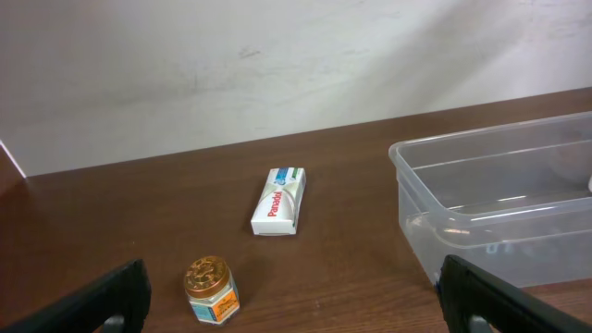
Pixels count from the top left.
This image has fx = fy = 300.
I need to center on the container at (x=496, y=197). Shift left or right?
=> Easy: right.
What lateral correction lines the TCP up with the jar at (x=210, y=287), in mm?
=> Best guess: 71 millimeters to the left.
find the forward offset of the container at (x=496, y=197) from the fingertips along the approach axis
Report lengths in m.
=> Still 0.228 meters.
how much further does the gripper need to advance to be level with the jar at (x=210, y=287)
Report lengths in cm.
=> 10.7 centimeters along the approach axis.
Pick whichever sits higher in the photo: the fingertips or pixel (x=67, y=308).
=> The fingertips are higher in the photo.
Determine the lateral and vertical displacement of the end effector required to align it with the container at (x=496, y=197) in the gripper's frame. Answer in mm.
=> Move 234 millimeters to the right and 113 millimeters down.
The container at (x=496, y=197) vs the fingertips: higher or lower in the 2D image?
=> In the 2D image, the container at (x=496, y=197) appears higher than the fingertips.
